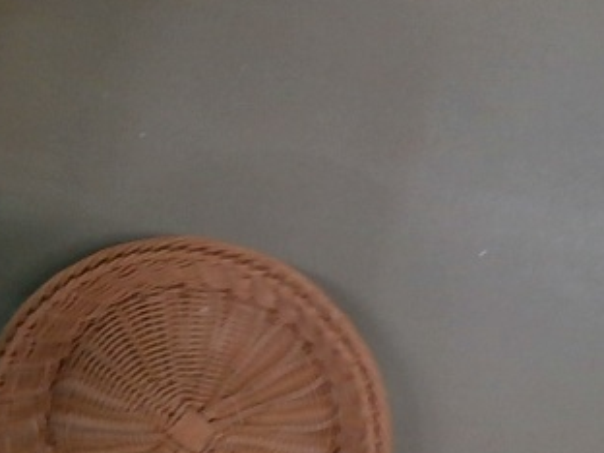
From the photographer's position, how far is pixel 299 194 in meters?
0.56

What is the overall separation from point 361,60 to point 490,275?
18.5 centimetres

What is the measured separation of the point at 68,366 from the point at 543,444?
36.8 cm

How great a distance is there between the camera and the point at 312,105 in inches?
22.12

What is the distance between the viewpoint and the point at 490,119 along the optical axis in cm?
55.6

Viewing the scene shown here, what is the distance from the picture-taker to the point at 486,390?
56.1 cm

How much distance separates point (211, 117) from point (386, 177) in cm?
13.5

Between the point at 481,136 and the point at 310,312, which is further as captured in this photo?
the point at 481,136

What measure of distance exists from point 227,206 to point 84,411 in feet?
0.62

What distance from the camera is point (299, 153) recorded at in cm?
56.3

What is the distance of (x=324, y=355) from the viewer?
537mm

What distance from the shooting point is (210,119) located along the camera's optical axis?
566 mm

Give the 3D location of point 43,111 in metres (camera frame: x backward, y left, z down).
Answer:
(-0.571, 0.187, -0.082)

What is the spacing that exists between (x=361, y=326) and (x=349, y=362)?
5.6 cm

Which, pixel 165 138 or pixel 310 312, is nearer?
pixel 310 312

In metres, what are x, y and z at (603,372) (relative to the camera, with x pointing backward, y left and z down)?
(-0.556, -0.232, 0.112)

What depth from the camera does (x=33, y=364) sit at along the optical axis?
0.55 metres

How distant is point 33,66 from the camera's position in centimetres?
57.1

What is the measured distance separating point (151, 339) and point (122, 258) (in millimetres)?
72

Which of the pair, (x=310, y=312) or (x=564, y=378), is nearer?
(x=310, y=312)

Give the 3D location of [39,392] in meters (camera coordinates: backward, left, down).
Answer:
(-0.560, 0.194, 0.123)
